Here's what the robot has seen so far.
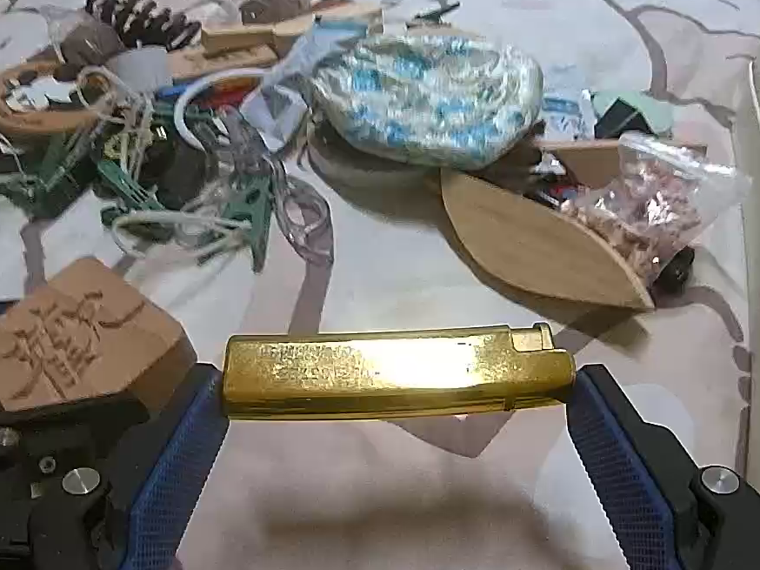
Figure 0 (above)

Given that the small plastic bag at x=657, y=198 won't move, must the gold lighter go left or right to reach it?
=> Right
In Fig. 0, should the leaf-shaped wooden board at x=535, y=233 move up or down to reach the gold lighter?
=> Down
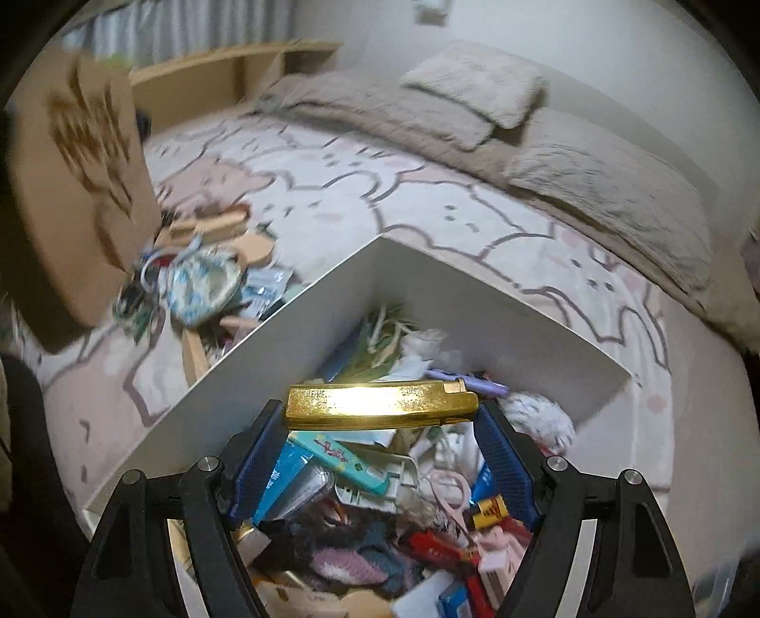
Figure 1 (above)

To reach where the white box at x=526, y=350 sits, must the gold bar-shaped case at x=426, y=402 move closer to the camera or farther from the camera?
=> Farther
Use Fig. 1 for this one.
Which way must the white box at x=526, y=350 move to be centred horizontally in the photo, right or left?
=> Left
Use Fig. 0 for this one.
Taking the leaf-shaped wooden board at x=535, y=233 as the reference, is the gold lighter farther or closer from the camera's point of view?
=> Closer
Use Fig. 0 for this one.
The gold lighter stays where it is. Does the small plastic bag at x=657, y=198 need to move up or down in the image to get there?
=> Down
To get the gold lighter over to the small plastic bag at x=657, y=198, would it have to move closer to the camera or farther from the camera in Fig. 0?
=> Farther
